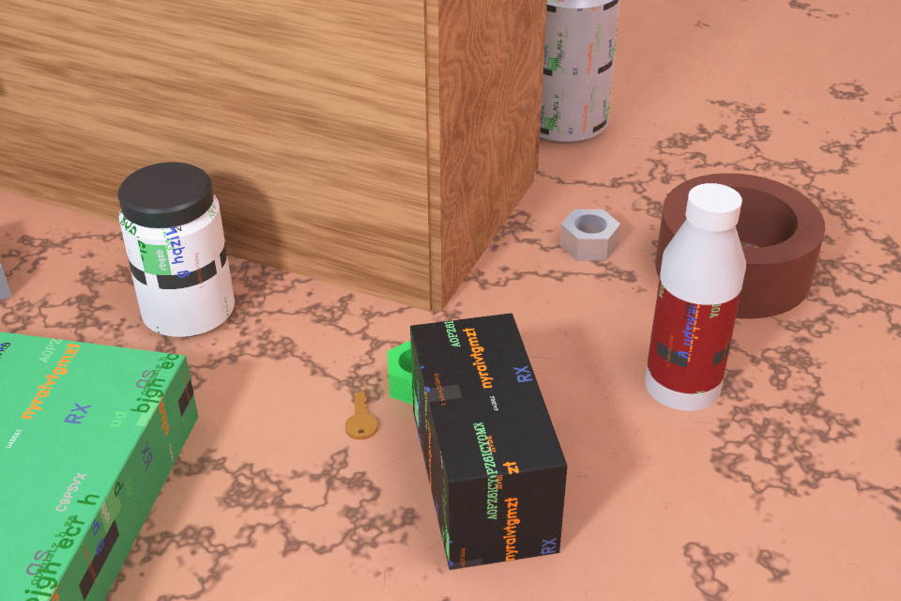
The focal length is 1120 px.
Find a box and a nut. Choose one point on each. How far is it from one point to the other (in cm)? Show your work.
Box: at (486, 441), depth ≈ 59.2 cm
Nut: at (589, 235), depth ≈ 82.6 cm
Gap in the image plane ≈ 14.9 cm
Depth gap = 82.6 - 59.2 = 23.4 cm
Total distance = √(gap in the image plane² + depth gap²) = √(14.9² + 23.4²) = 27.7 cm
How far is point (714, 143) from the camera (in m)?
0.966
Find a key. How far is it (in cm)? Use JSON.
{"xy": [360, 420], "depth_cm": 70.2}
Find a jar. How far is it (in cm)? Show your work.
Position in the image: (175, 249)
Opposite edges: (157, 163), (197, 335)
Size in pixels = √((197 - 157)² + (335 - 163)²) = 177 px
Physical size ≈ 11.8 cm
Depth = focal length · physical size / size in pixels = 1120 · 11.8 / 177 = 74.7 cm
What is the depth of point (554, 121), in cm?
94.8
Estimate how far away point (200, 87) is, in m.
0.755
